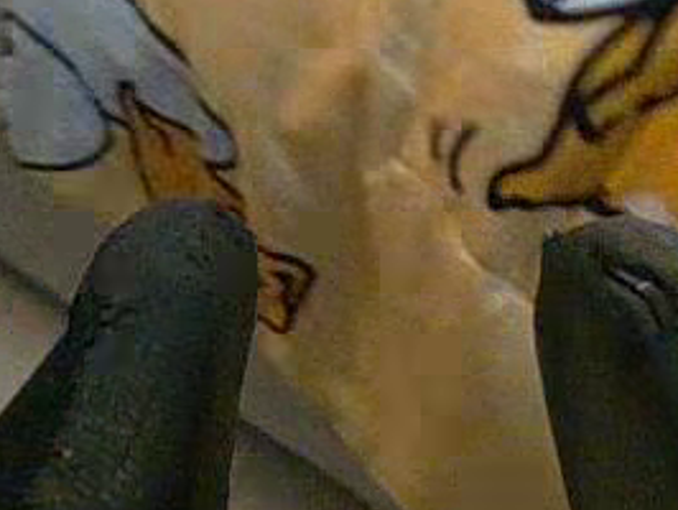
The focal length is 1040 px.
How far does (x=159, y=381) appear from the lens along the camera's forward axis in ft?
0.232

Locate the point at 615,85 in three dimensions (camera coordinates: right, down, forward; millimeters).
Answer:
(97, -59, 365)

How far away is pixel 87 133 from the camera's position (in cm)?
58.0

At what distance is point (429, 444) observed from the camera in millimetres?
523

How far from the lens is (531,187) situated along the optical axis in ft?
1.285

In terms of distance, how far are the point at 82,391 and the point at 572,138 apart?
0.328 meters

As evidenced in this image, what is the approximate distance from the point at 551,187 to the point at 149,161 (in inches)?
10.15

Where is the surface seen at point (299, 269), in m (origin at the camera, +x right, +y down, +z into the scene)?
(-0.020, 0.007, 0.529)

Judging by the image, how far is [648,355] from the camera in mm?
77

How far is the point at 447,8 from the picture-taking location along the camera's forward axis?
39.6 centimetres

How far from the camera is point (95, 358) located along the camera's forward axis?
0.072m

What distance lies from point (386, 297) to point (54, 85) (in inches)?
9.05

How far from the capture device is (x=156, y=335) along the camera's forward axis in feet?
0.246

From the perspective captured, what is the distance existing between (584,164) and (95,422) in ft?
1.094

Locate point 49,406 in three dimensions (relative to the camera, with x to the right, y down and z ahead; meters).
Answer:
(-0.019, 0.010, 0.069)

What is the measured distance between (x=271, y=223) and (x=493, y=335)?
0.443 feet

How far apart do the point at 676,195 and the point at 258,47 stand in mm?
189

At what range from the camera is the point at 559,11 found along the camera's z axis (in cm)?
37.1
